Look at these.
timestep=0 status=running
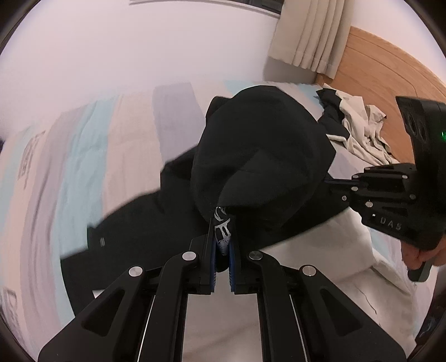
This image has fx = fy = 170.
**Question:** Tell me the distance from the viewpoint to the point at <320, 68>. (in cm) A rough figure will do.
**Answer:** 67 cm.

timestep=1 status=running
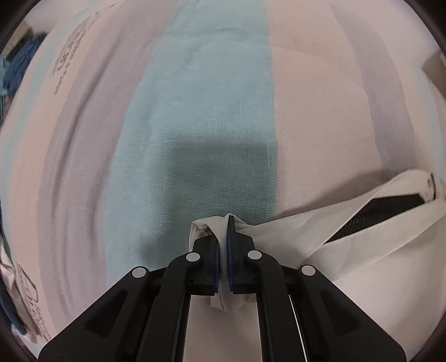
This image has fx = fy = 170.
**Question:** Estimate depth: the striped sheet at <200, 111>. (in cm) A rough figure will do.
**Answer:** 13 cm.

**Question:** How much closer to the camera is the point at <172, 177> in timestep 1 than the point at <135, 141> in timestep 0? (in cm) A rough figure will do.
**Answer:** 27 cm.

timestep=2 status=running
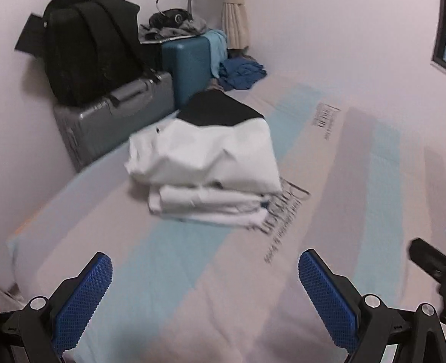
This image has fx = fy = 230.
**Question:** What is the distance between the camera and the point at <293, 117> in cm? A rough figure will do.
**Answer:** 86 cm.

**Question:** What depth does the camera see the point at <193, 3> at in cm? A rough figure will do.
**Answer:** 97 cm.

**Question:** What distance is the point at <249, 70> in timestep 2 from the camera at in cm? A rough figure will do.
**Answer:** 103 cm.

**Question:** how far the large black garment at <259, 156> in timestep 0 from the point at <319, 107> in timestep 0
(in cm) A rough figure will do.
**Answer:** 79 cm.

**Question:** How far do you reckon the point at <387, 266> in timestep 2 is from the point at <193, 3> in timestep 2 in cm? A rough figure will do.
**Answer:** 137 cm.

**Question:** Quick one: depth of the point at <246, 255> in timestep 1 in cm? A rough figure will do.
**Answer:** 8 cm.

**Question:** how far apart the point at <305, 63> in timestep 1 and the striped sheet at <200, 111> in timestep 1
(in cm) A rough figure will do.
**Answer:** 14 cm.

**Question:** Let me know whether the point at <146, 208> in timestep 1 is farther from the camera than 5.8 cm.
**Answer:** Yes.

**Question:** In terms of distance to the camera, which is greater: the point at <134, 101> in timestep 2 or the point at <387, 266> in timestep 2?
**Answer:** The point at <134, 101> in timestep 2.

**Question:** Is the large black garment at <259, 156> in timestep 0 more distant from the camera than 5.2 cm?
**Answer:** Yes.

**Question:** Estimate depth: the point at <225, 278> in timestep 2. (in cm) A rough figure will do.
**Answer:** 41 cm.

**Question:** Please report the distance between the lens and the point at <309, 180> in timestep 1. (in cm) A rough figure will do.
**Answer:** 12 cm.

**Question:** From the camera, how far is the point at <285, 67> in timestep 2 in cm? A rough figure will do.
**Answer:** 106 cm.

